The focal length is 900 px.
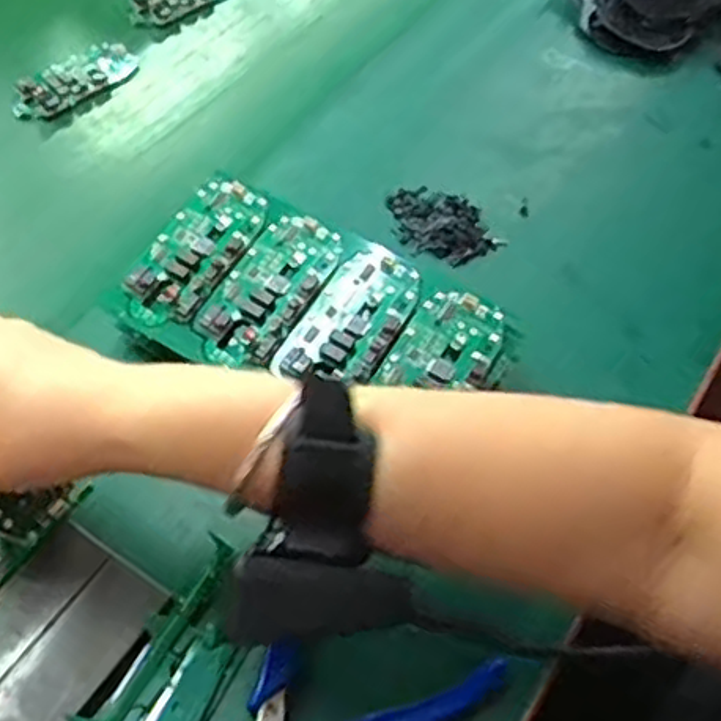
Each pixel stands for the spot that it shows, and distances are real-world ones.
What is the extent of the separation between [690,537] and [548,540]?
0.048 meters

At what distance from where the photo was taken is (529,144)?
23.95 inches

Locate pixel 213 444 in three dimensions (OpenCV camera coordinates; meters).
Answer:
(-0.054, 0.031, 0.333)

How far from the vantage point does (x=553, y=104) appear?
24.86 inches

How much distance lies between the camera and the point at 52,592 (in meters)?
0.399

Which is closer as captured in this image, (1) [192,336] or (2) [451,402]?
(2) [451,402]

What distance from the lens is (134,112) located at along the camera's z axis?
631 mm

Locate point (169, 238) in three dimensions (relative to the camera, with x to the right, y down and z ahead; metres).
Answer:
(-0.104, -0.066, 0.484)

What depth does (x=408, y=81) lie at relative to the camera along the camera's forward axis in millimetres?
655

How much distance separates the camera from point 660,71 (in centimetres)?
65.8

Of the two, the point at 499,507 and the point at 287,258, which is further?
the point at 287,258

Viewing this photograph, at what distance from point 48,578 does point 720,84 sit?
1.842 ft

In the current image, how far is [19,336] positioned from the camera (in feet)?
1.215

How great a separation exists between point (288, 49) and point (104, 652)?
0.483 meters

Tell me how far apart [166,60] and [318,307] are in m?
0.314

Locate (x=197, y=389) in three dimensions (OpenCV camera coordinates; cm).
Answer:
(-6.2, 1.1, 34.3)

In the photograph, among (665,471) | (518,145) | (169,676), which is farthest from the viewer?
(518,145)

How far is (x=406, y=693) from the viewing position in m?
0.393

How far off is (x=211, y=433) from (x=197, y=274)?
15.6cm

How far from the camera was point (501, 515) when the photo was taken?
0.338m

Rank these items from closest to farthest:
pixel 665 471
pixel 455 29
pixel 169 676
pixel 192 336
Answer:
pixel 665 471
pixel 169 676
pixel 192 336
pixel 455 29

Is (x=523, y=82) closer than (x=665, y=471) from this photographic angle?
No

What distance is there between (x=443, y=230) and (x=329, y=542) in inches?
10.27
